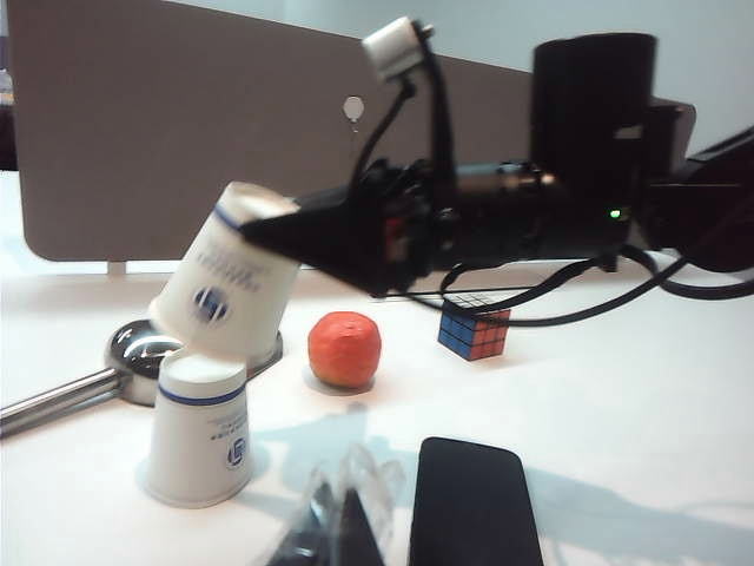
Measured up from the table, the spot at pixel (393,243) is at 7.9 inches.
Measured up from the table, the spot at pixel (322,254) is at 7.4 inches.
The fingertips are 7.8 inches off the table.
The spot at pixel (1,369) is 0.0 inches above the table.
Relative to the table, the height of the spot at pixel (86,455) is 0.0 inches.
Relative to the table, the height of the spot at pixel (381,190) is 8.8 inches.
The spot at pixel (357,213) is 8.3 inches above the table.
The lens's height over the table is 10.4 inches.
